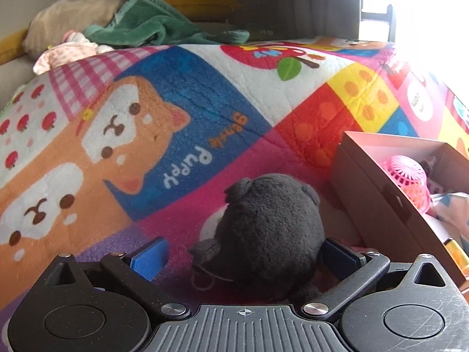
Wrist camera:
If the image were flipped top to bottom before planning, on which side, left or right, would the box at pixel (373, 200) appear?
right
If the photo were rotated a quarter turn counterclockwise, would the box at pixel (373, 200) end up nearer the bottom or top?
top
